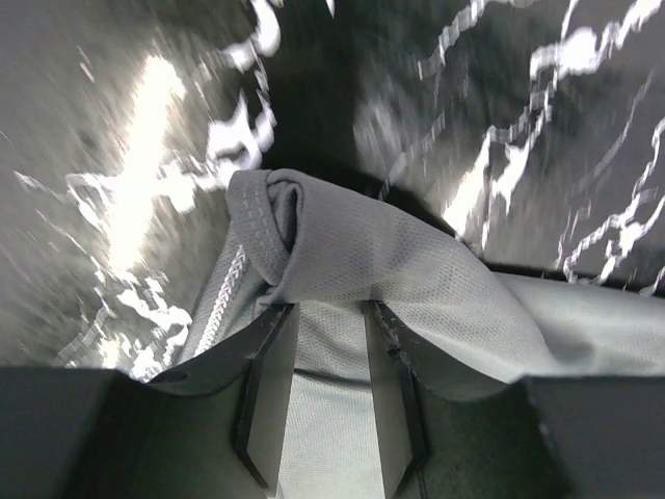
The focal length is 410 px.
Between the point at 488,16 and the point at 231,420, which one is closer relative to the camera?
the point at 231,420

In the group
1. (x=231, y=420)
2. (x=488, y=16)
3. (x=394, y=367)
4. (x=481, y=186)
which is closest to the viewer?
(x=231, y=420)

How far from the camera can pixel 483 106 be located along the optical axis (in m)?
0.12

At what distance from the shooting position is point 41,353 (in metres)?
0.15

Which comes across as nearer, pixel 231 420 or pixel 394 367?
pixel 231 420

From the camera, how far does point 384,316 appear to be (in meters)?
0.12

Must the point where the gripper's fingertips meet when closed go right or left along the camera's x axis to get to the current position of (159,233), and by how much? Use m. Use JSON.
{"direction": "left", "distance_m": 0.054}

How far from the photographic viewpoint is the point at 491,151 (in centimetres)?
13.3

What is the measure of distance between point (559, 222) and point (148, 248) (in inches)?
5.83

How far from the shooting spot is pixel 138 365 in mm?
156

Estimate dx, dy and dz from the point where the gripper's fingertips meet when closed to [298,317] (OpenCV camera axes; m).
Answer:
(-0.011, 0.005, 0.001)

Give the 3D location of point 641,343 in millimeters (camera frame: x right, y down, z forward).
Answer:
(142, 42, 184)

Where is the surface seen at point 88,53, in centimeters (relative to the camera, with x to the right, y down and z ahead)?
(-6.3, -5.1, 10.2)

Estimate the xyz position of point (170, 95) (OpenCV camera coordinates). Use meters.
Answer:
(-0.045, -0.043, 0.110)

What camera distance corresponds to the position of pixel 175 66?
10.7 centimetres

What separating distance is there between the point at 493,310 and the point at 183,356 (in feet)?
0.40

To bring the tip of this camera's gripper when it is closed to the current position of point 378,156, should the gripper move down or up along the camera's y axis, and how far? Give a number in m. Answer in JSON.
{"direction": "up", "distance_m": 0.050}

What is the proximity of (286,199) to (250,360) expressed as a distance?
0.06m

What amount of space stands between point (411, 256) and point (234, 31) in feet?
0.29

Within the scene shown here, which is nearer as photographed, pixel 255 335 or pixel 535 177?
pixel 255 335

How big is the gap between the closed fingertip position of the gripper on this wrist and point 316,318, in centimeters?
1.2

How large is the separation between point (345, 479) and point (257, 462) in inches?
6.09

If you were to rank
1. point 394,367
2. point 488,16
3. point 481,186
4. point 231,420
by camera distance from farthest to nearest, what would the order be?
1. point 481,186
2. point 488,16
3. point 394,367
4. point 231,420

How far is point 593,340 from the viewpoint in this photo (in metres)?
0.18

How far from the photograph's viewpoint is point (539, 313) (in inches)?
6.75

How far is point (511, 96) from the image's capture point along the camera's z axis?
0.408ft
